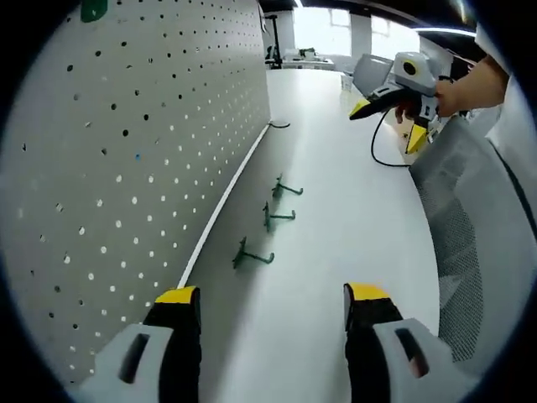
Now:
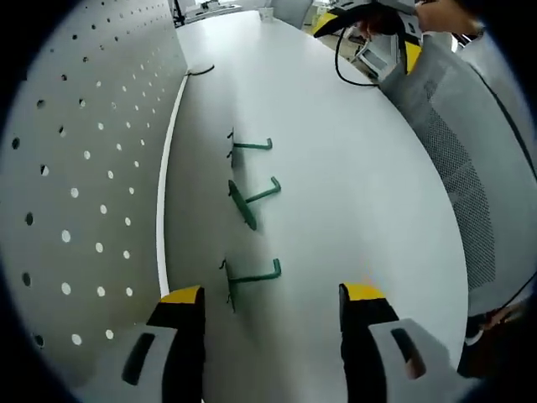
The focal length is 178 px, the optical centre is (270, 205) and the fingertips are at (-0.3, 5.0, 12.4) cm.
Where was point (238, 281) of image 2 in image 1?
[245, 254]
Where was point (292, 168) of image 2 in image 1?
[309, 210]
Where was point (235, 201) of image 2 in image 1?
[265, 214]
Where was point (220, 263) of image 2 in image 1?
[241, 239]
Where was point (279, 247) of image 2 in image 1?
[278, 247]
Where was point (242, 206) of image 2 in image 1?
[267, 217]
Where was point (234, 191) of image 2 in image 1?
[266, 208]
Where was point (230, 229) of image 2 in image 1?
[255, 226]
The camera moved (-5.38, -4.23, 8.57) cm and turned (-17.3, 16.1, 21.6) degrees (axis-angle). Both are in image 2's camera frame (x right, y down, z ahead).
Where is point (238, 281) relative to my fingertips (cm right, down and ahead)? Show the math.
In image 1: (245, 254)
Lens distortion: small
With the camera's turn undone = (245, 254) rotated by (17.3, -16.1, -21.6) degrees = (205, 217)
Shift in y = 217 - 281 = -64 px
Pixels from centre = 217 - 205 = 12 px
Depth = (focal length * move down - pixels from centre * move ahead) / shift = (178 * (-4.23) - 12 * 8.57) / (-64) = (-752.94 - 102.84) / (-64) = -855.78 / (-64) = 13.4 cm
Right of the camera ~ -2.6 cm
Down from the camera ~ 6.2 cm
Offset = (right, down, depth) - fingertips = (-2.6, 6.2, 13.4) - (-0.3, 5.0, 12.4) = (-2.3, 1.2, 1.0) cm
Between the fingers? maybe
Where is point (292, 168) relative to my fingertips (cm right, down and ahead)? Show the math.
In image 1: (309, 210)
Lens distortion: small
With the camera's turn undone = (309, 210) rotated by (17.3, -16.1, -21.6) degrees = (248, 151)
Shift in x = 248 - 292 = -44 px
Pixels from centre = 248 - 270 = -22 px
Depth = (focal length * move right - pixels from centre * move ahead) / shift = (178 * (-5.38) - (-22) * 8.57) / (-44) = (-957.64 - (-188.54)) / (-44) = -769.1 / (-44) = 17.5 cm
Right of the camera = (x - centre x) * depth / focal length = (292 - 270) * 17.5 / 178 = 2.2 cm
Down from the camera = (y - centre y) * depth / focal length = (168 - 205) * 17.5 / 178 = -3.6 cm
Offset = (right, down, depth) - fingertips = (2.2, -3.6, 17.5) - (-0.3, 5.0, 12.4) = (2.5, -8.6, 5.1) cm
Between the fingers? no
